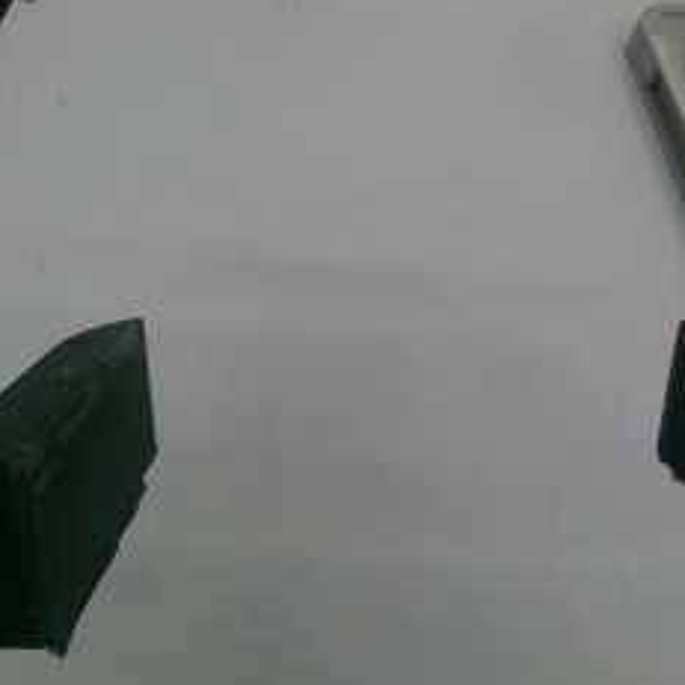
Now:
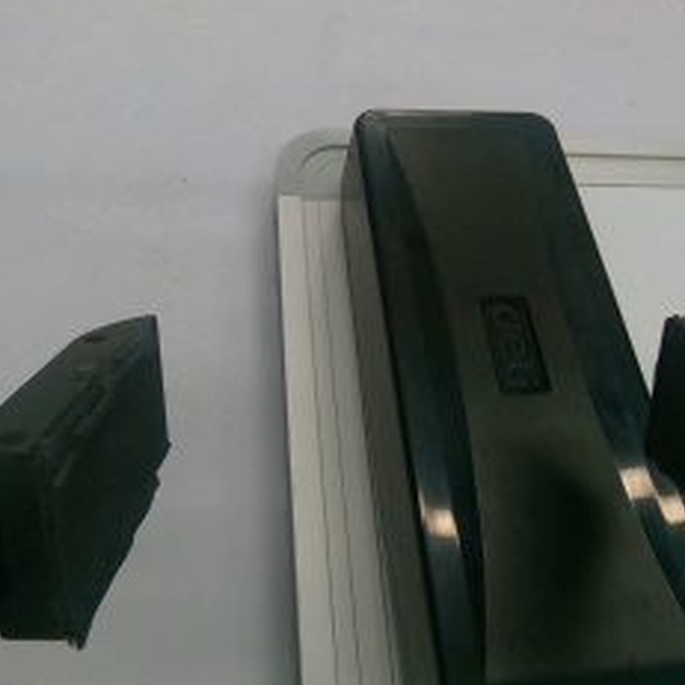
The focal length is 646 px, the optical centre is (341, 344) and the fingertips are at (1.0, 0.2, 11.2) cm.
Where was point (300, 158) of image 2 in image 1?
[656, 16]
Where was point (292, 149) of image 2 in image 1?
[649, 11]
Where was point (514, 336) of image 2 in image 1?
out of view
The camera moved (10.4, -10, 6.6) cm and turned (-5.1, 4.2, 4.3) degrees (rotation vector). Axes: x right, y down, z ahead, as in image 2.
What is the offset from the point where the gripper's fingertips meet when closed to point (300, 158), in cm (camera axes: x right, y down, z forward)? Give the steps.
In image 1: (656, 16)
Lens distortion: small
Without the rotation = (656, 16) rotated by (5.1, -4.2, -4.3) degrees = (586, -70)
Shift in x = 586 - 300 = 286 px
Pixels from centre = 586 - 341 = 245 px
Depth = (focal length * move right - pixels from centre * move ahead) / shift = (646 * 10.4 - 245 * 6.6) / 286 = (6718.4 - 1617) / 286 = 5101.4 / 286 = 17.8 cm
Right of the camera = (x - centre x) * depth / focal length = (300 - 341) * 17.8 / 646 = -1.1 cm
Down from the camera = (y - centre y) * depth / focal length = (158 - 344) * 17.8 / 646 = -5.1 cm
From the fingertips = (right, down, depth) - fingertips = (-1.1, -5.1, 17.8) - (1.0, 0.2, 11.2) = (-2.1, -5.3, 6.6) cm
If I closed now, would that point be between the fingertips? no
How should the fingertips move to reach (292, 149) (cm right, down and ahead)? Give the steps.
In image 1: (649, 11)
Lens distortion: small
Without the rotation = (649, 11) rotated by (5.1, -4.2, -4.3) degrees = (579, -75)
Shift in x = 579 - 292 = 287 px
Pixels from centre = 579 - 341 = 238 px
Depth = (focal length * move right - pixels from centre * move ahead) / shift = (646 * 10.4 - 238 * 6.6) / 287 = (6718.4 - 1570.8) / 287 = 5147.6 / 287 = 17.9 cm
Right of the camera = (x - centre x) * depth / focal length = (292 - 341) * 17.9 / 646 = -1.4 cm
Down from the camera = (y - centre y) * depth / focal length = (149 - 344) * 17.9 / 646 = -5.4 cm
From the fingertips = (right, down, depth) - fingertips = (-1.4, -5.4, 17.9) - (1.0, 0.2, 11.2) = (-2.4, -5.6, 6.7) cm
If I closed now, would that point be between the fingertips? no
